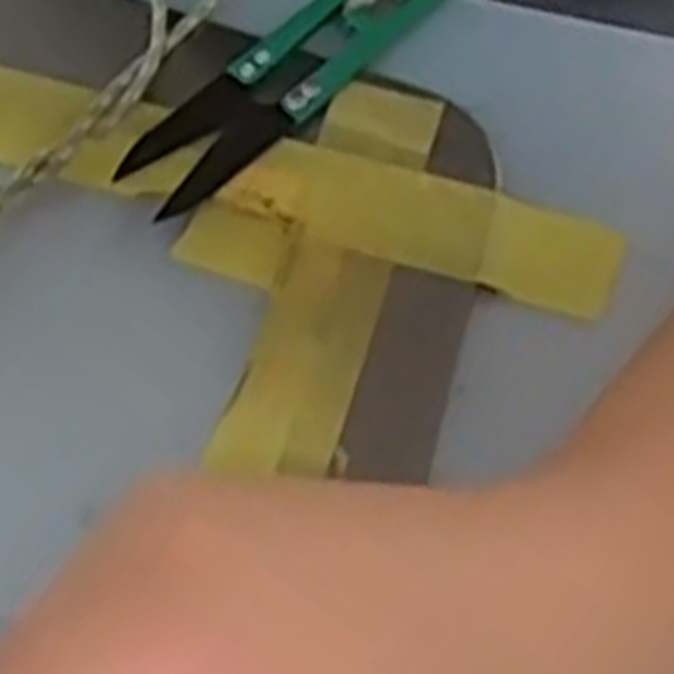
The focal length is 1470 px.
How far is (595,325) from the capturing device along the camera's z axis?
306 mm

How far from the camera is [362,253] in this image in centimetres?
30.9

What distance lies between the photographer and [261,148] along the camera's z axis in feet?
1.057

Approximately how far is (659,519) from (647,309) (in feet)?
0.283

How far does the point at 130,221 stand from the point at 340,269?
0.152 ft

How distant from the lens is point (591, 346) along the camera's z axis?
30.4 centimetres

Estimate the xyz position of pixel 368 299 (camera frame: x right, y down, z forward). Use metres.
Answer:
(0.007, -0.008, 0.305)

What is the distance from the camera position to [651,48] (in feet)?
1.136

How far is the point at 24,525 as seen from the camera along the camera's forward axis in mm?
279

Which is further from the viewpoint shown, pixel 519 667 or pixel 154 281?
pixel 154 281

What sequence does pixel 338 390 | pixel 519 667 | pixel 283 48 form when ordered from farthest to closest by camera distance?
pixel 283 48, pixel 338 390, pixel 519 667

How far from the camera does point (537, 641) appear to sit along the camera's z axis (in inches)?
8.44

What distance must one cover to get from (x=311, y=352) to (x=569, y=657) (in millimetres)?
101

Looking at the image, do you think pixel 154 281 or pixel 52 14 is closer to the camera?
pixel 154 281

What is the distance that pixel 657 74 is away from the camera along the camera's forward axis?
34.6cm

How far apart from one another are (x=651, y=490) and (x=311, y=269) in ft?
0.325

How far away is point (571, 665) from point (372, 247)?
119 mm

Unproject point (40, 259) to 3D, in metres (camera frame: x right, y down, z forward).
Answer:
(-0.063, -0.016, 0.307)

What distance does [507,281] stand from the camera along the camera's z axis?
0.308 meters

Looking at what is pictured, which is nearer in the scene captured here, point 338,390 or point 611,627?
point 611,627

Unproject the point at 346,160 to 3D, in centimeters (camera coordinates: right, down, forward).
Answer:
(0.2, -3.9, 32.1)

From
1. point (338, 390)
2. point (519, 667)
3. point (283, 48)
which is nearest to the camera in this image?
point (519, 667)
